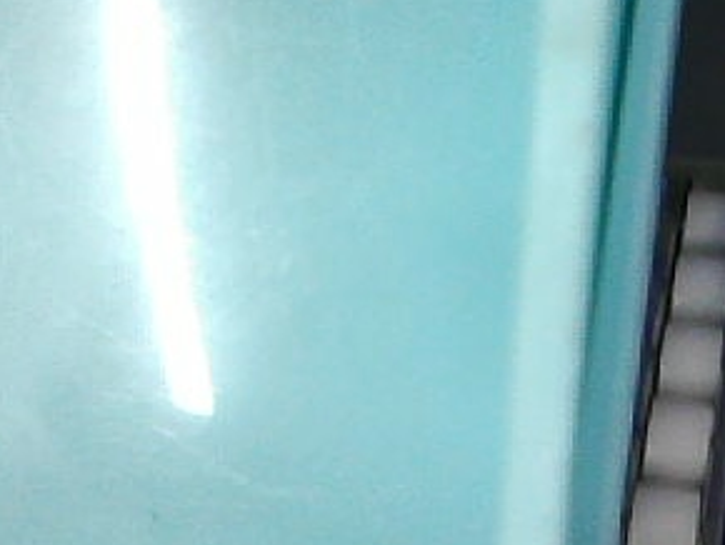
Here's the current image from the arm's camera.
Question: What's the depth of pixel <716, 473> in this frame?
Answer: 40.6 cm

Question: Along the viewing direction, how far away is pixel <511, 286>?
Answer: 21.0 cm

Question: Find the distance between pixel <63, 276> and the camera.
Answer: 21.0 cm

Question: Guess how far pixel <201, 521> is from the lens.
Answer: 19.9 cm

